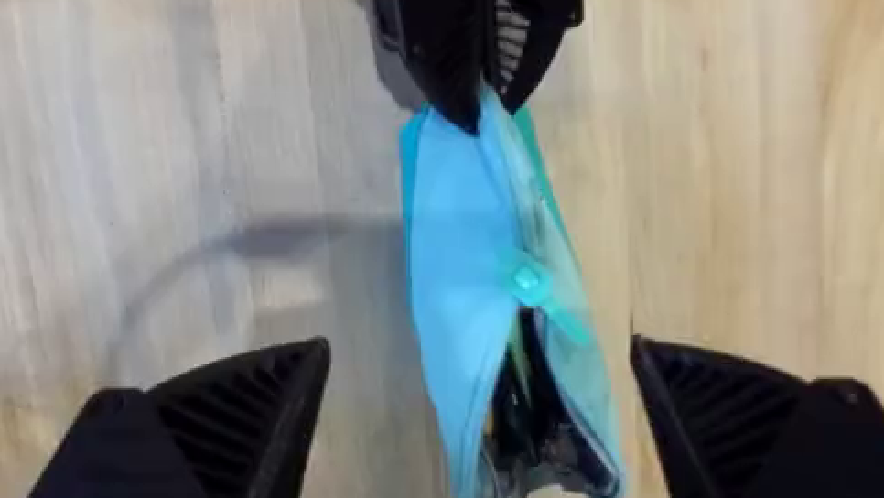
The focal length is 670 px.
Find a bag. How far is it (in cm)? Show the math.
Position in the image: (557, 433)
Endpoints: (455, 128), (542, 485)
Span in the image = √((542 - 455)² + (485 - 128)²) = 367 px
Physical span ≈ 19.9 cm
Depth = focal length × physical span / span in the image = 670 × 19.9 / 367 = 36.3 cm
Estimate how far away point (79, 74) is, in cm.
34.9
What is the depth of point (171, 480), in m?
0.120
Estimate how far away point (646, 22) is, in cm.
40.2
